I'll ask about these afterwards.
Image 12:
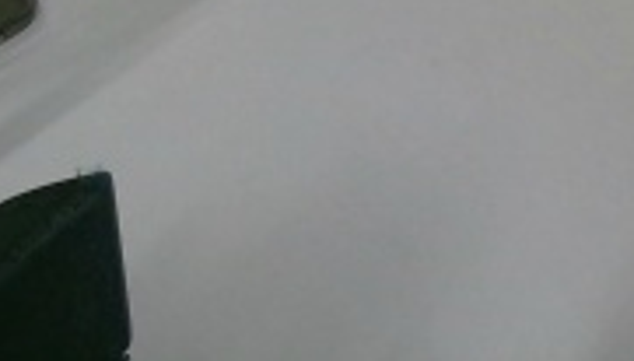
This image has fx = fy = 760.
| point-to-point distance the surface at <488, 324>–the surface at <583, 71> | 3.2 inches |
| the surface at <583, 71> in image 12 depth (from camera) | 7.5 inches |
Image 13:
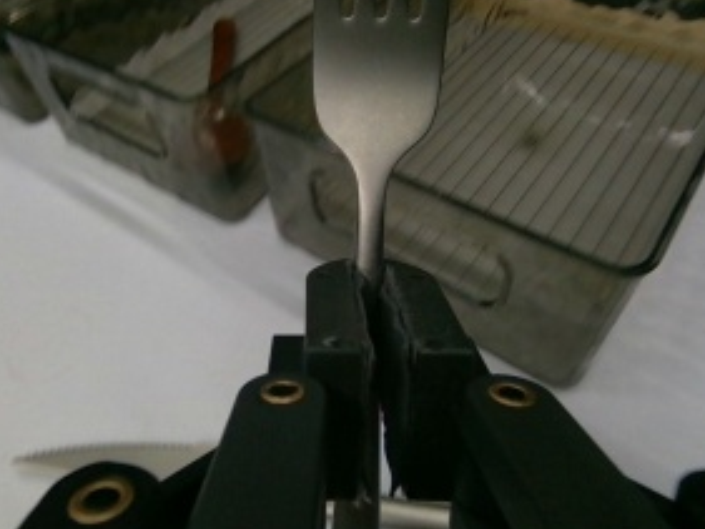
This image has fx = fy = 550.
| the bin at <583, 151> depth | 11.5 inches |
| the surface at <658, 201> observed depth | 10.6 inches |
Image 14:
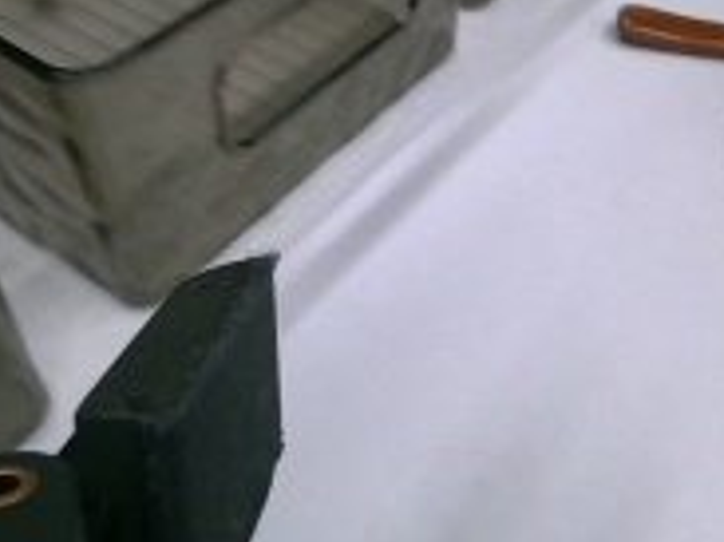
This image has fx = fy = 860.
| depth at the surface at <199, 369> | 3.1 inches |
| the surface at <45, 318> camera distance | 9.1 inches |
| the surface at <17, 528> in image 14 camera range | 2.5 inches |
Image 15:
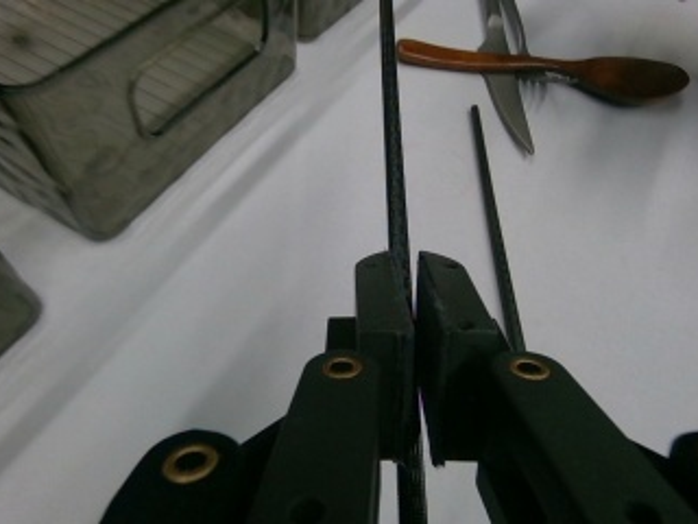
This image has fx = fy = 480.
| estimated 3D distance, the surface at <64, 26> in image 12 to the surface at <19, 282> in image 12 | 5.9 inches |
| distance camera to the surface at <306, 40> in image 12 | 7.9 inches |
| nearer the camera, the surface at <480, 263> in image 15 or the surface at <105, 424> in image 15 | The surface at <105, 424> in image 15 |
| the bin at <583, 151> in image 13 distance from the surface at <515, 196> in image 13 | 2.0 inches |
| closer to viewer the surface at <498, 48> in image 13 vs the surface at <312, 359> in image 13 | The surface at <312, 359> in image 13 |
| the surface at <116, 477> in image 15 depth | 6.1 inches |
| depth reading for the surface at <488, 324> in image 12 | 5.8 inches |
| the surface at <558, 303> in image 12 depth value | 5.9 inches |
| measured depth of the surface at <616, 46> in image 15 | 12.7 inches |
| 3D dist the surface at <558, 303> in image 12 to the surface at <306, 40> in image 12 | 3.8 inches |
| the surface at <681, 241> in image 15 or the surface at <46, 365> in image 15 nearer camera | The surface at <46, 365> in image 15 |
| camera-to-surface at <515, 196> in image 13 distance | 10.8 inches |
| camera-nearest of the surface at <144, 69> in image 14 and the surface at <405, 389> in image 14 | The surface at <144, 69> in image 14 |
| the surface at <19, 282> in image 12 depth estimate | 2.7 inches |
